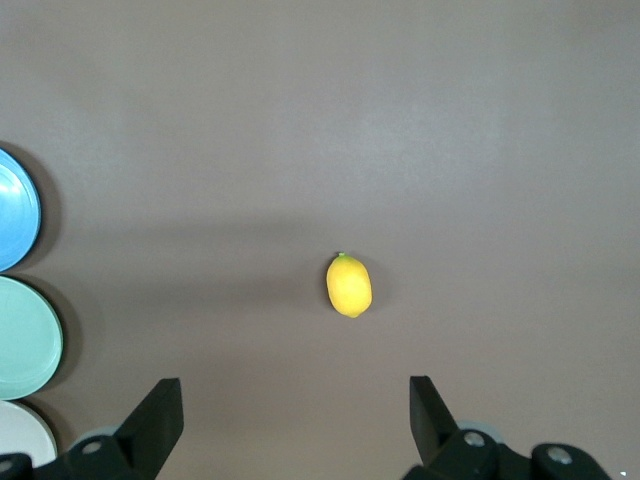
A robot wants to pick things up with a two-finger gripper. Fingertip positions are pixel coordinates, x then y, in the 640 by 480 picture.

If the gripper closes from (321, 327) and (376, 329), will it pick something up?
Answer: No

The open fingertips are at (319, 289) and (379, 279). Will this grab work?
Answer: Yes

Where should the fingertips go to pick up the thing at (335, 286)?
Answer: [[320, 285], [377, 284]]

